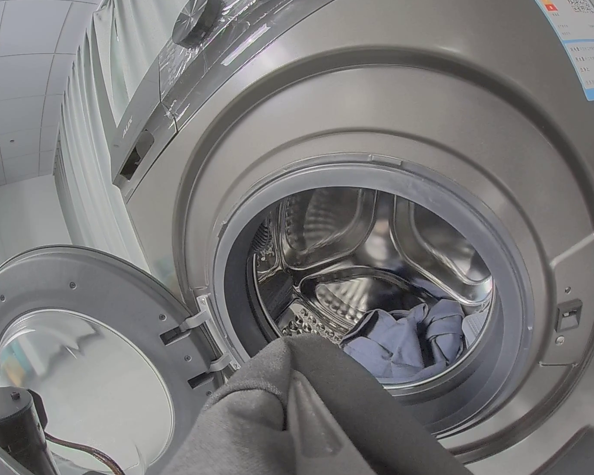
Q1. am i right that the drum at column 344, row 240 is further from camera than the point at column 228, row 60
(Y/N)
A1. Y

Q2. How far off is the point at column 196, row 115 from whoever took this picture, in inches? Tell me briefly.
A2. Its depth is about 7.3 in.

Q3. Along the viewing direction, how far away is the point at column 213, row 243, in inches? Tell me briefly.
A3. Around 9.5 in.

Q4. What's the spatial distance between the drum at column 344, row 240 and the point at column 228, row 60, in inches? Tell me briefly.
A4. Around 15.0 in.

Q5. Give the depth of the point at column 293, row 109 relative to the camera. (Unit: inches) Tell me briefly.
A5. Around 6.1 in.

Q6. Figure out the depth difference between the point at column 316, row 200 and the closer point at column 83, row 315
(Unit: inches) Tell me briefly.
A6. Depth difference is 11.3 in.

